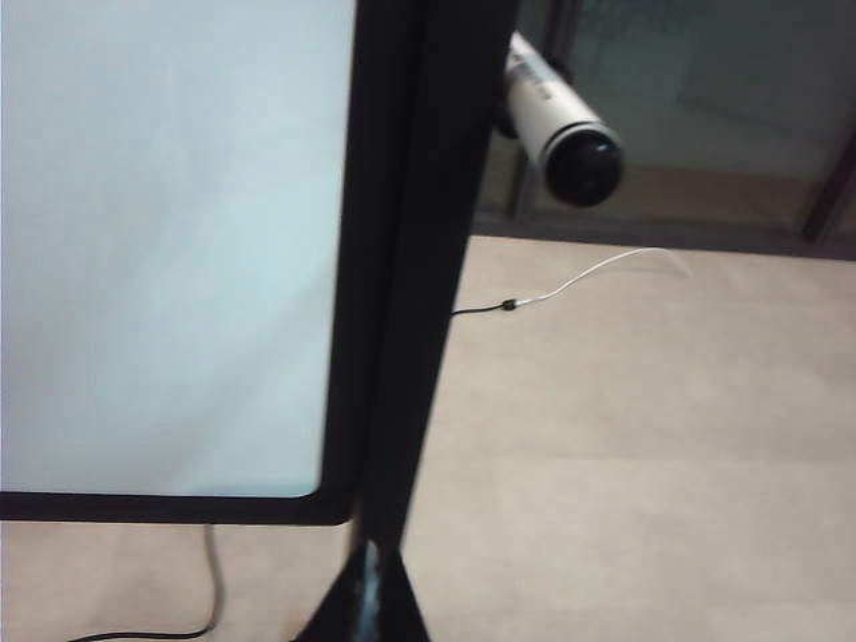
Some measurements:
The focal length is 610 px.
### Along the viewing direction, how far away is the whiteboard @ 174,130? (in m) A rough figure will do. Use a full sentence.
In this image, the depth of the whiteboard @ 174,130 is roughly 0.16m.

### Am I supposed to move up or down in my camera frame to point at the whiteboard @ 174,130? Use a full sentence.
As shown by the wrist cam, the gripper reaches the whiteboard @ 174,130 in aim by moving up.

### For alignment with the whiteboard @ 174,130, what lateral step should the arm take? (in m) A rough figure will do. Use a full sentence.
For the fingers to line up with the whiteboard @ 174,130, the hand should shift 0.06m to the left.

